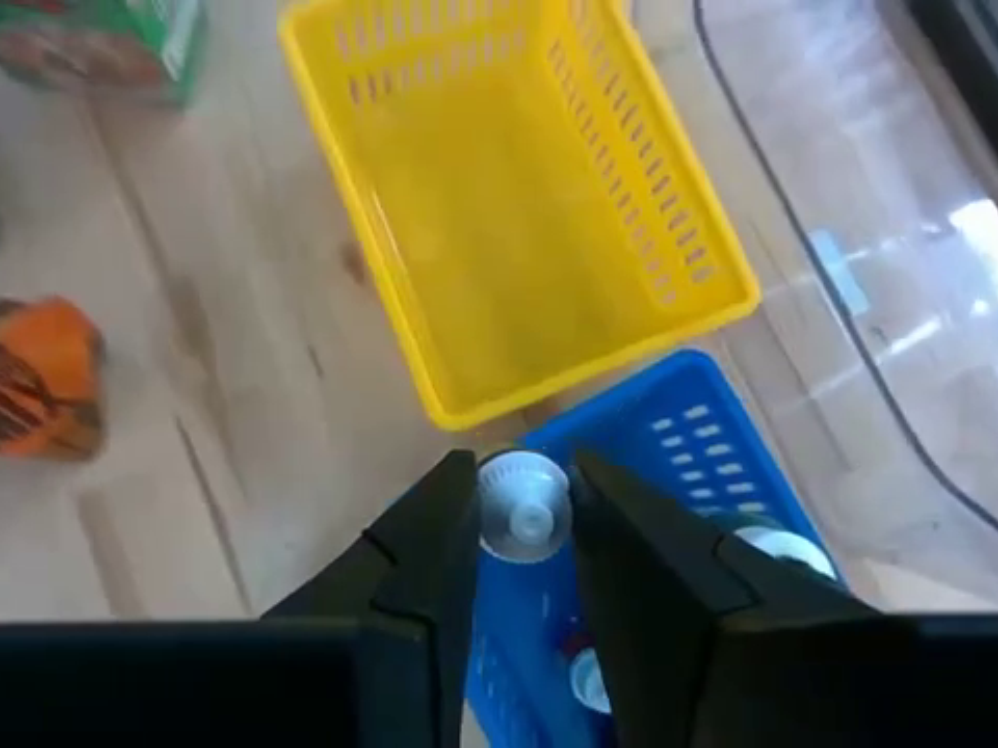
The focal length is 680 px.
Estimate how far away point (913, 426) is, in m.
0.27
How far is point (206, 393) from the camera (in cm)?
25.4
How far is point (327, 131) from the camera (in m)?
0.21
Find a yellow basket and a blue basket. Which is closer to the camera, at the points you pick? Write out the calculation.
Yellow basket: pixel (556, 258), depth ≈ 27.0 cm
Blue basket: pixel (664, 424), depth ≈ 24.3 cm
Compare the depths: 24.3 < 27.0
Closer: blue basket
